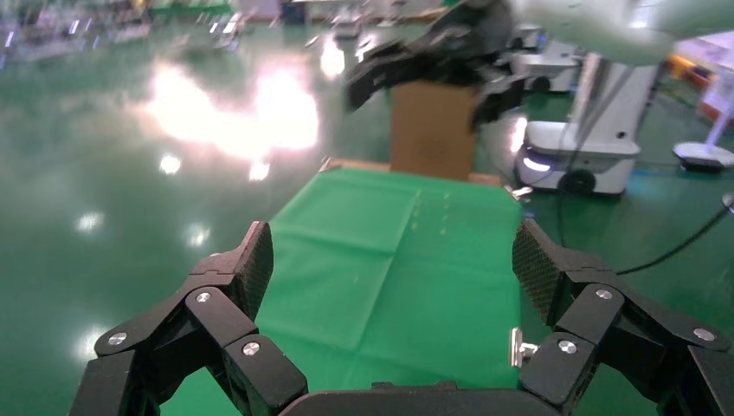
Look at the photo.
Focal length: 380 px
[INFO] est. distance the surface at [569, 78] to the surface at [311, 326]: 458 cm
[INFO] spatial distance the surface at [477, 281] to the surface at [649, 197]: 227 cm
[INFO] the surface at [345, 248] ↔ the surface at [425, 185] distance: 33 cm
